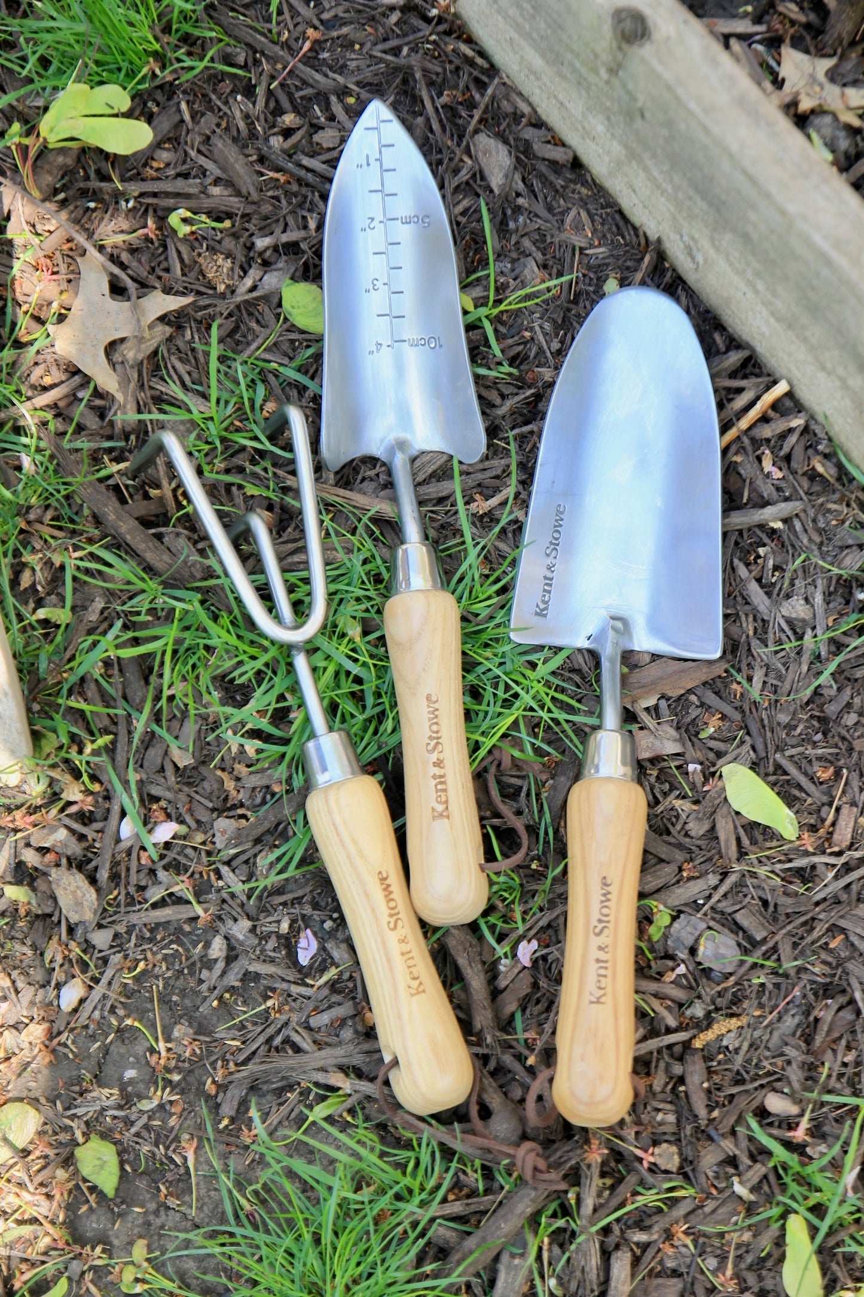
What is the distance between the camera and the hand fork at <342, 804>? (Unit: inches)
20.0 in

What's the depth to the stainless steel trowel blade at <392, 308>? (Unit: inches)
22.2 in

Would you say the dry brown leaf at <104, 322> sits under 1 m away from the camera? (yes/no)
Yes

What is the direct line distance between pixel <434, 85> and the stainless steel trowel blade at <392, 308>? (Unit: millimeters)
104 mm

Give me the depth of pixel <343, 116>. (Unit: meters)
0.582 m

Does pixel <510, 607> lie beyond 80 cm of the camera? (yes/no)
No

